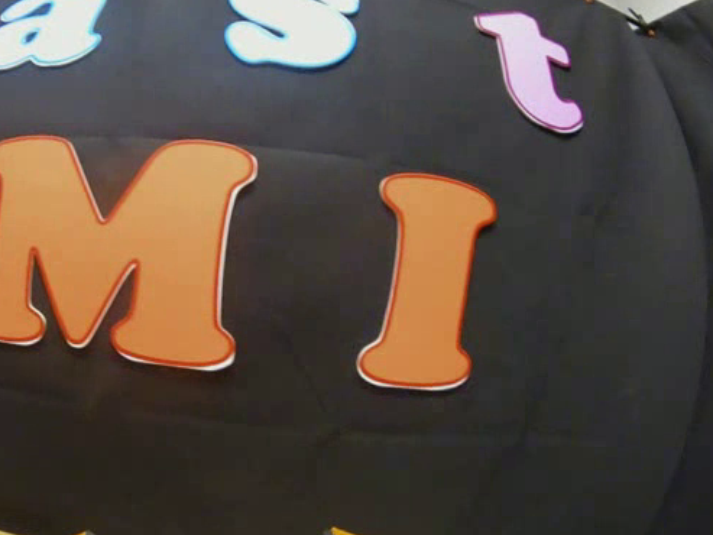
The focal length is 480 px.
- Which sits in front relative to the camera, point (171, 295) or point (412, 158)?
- Point (171, 295).
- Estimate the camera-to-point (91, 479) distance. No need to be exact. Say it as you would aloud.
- Forty-six centimetres.
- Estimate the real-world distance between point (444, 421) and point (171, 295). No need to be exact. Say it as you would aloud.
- Thirty-nine centimetres.
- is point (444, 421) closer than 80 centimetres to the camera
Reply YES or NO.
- YES.
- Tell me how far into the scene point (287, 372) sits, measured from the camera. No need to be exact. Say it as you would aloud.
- Fifty-two centimetres.
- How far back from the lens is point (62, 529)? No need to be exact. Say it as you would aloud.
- Forty-six centimetres.
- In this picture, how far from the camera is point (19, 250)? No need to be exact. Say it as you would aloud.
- Forty-four centimetres.
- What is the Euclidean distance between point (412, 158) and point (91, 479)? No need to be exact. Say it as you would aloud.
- Sixty-three centimetres.
